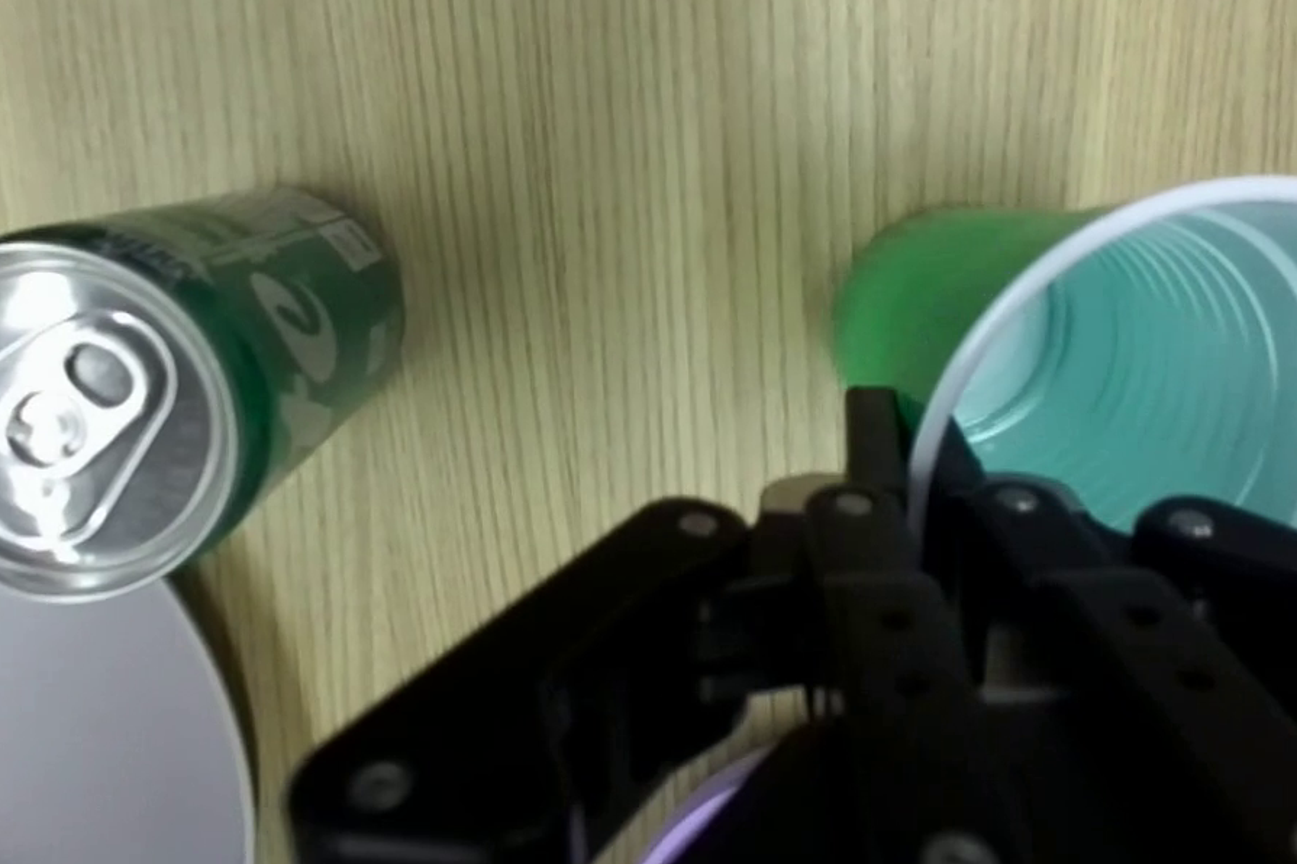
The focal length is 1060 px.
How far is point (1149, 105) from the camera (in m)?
0.25
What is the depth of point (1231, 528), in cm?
11.8
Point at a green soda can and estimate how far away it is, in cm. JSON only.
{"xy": [122, 360], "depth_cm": 15.1}
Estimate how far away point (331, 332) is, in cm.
19.9
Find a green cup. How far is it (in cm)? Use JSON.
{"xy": [1236, 342], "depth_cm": 18.9}
